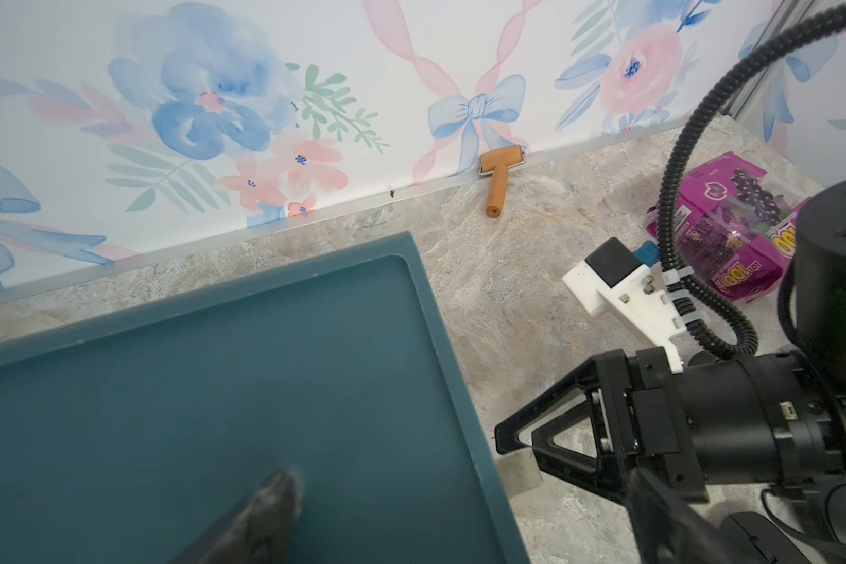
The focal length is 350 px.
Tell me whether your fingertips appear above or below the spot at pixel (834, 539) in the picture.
above
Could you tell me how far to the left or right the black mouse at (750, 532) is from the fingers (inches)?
right by 8.7 inches
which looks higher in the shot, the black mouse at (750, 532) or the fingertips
the fingertips
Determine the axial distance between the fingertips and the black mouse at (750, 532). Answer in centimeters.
9.5 centimeters
